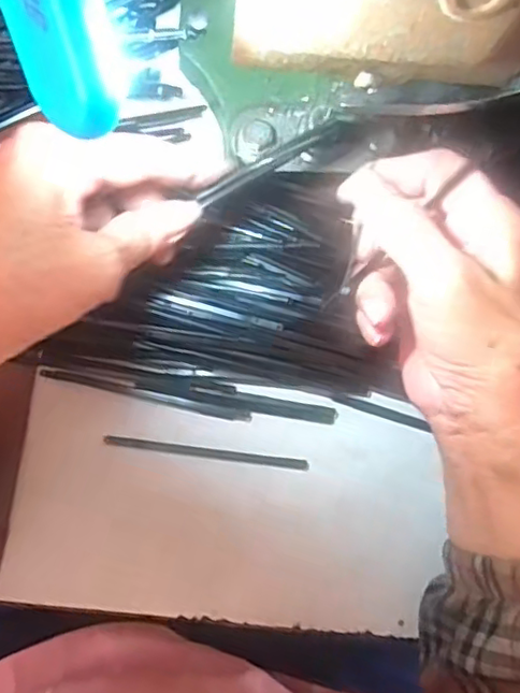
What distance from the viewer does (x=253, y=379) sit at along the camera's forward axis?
12.86 inches

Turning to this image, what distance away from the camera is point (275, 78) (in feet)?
1.10

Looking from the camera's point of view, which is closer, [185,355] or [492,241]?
[492,241]

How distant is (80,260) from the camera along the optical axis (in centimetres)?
22.3

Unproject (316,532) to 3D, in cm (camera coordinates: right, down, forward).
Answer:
(2.7, 8.9, 32.2)

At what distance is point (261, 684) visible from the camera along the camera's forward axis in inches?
15.31

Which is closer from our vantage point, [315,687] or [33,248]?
[33,248]

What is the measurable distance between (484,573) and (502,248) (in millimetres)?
130

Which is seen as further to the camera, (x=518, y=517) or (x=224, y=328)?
(x=224, y=328)

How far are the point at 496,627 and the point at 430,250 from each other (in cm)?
14.9

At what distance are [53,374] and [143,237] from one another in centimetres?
10.3

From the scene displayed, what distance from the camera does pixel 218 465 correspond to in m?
0.32

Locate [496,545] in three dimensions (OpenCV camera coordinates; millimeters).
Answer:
(93, 78, 270)

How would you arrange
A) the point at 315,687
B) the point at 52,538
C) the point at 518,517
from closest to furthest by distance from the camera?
the point at 518,517 → the point at 52,538 → the point at 315,687

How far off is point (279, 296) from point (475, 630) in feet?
0.54

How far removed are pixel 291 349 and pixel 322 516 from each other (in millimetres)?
82

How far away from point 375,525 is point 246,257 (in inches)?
5.75

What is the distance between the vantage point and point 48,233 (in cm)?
21.9

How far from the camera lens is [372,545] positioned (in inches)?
12.68

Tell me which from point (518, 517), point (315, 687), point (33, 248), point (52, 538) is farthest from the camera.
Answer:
point (315, 687)

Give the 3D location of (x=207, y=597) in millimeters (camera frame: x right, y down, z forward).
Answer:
(-25, 117, 312)

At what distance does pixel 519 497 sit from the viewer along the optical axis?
25.6cm

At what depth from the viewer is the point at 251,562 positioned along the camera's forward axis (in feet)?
1.04
